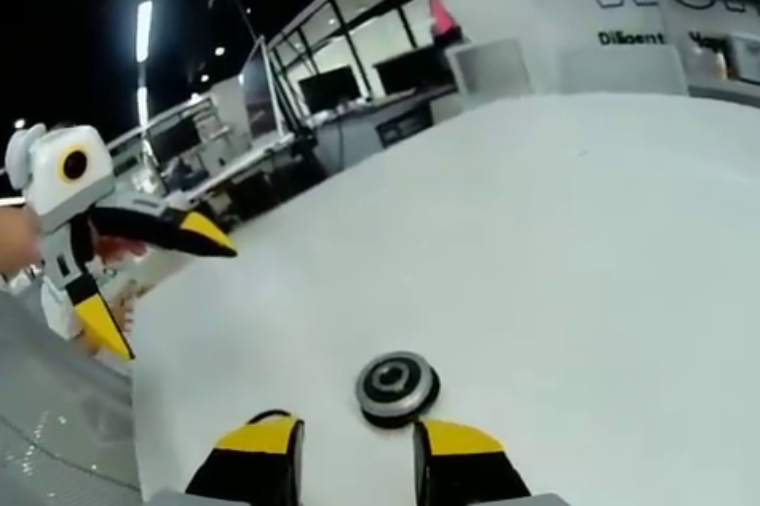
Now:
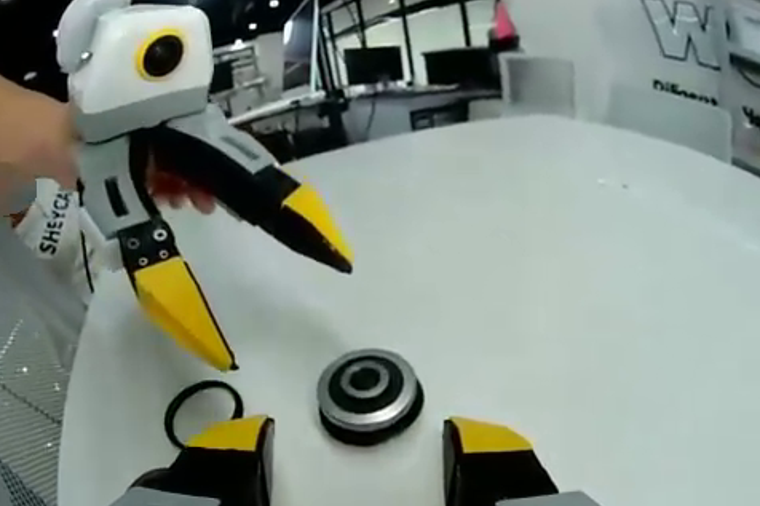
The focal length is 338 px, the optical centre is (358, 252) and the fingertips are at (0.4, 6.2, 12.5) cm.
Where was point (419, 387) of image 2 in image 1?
[434, 373]
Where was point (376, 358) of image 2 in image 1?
[397, 359]
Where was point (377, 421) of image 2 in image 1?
[405, 406]
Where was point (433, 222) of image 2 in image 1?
[421, 234]
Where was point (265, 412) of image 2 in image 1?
[298, 416]
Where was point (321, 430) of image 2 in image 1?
[363, 420]
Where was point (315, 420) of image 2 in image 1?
[357, 414]
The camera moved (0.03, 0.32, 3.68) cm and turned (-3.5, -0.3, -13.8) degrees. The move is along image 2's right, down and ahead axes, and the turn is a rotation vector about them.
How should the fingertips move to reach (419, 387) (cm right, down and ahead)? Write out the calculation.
Match in image 1: (434, 373)
Lens distortion: small
With the camera's turn undone = (434, 373) rotated by (3.5, 0.3, 13.8) degrees = (406, 365)
Shift in y = 365 - 387 = -22 px
Pixels from centre = 365 - 252 = 113 px
Depth = (focal length * move down - pixels from centre * move ahead) / shift = (338 * 0.32 - 113 * 3.68) / (-22) = (108.16 - 415.84) / (-22) = -307.68 / (-22) = 14.0 cm
Right of the camera ≈ 2.7 cm
Down from the camera ≈ 6.0 cm
From the fingertips = (right, down, depth) - fingertips = (2.7, 6.0, 14.0) - (0.4, 6.2, 12.5) = (2.3, -0.2, 1.5) cm
Between the fingers? maybe
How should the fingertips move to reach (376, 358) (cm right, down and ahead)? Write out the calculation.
Match in image 1: (397, 359)
Lens distortion: too large to triangulate
Depth ≈ 14.2 cm
Right of the camera ≈ 0.8 cm
Down from the camera ≈ 4.6 cm
From the fingertips = (right, down, depth) - fingertips = (0.8, 4.6, 14.2) - (0.4, 6.2, 12.5) = (0.4, -1.6, 1.7) cm
Between the fingers? no
